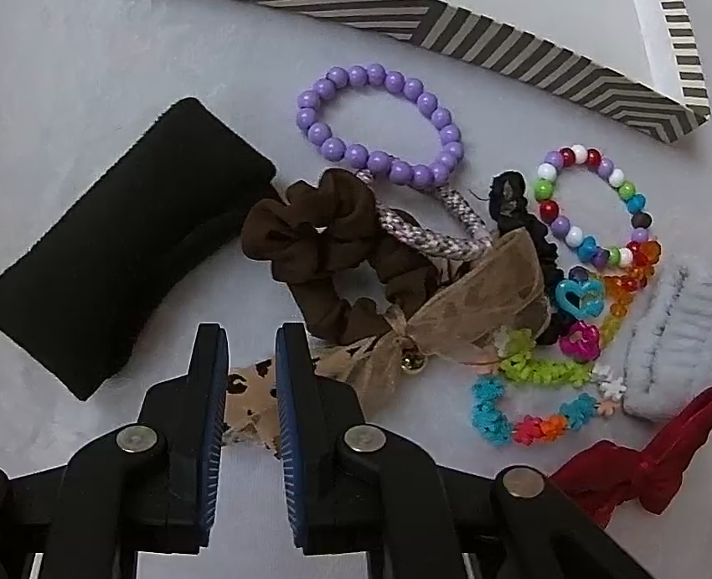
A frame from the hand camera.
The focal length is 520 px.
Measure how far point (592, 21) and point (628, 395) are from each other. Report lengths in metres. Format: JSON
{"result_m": 0.215}

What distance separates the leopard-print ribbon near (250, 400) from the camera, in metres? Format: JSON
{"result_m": 0.173}

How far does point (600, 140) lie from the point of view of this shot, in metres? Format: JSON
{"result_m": 0.249}

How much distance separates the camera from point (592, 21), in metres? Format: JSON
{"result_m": 0.266}

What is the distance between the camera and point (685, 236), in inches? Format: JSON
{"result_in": 10.2}

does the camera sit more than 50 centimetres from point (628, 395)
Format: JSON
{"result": false}

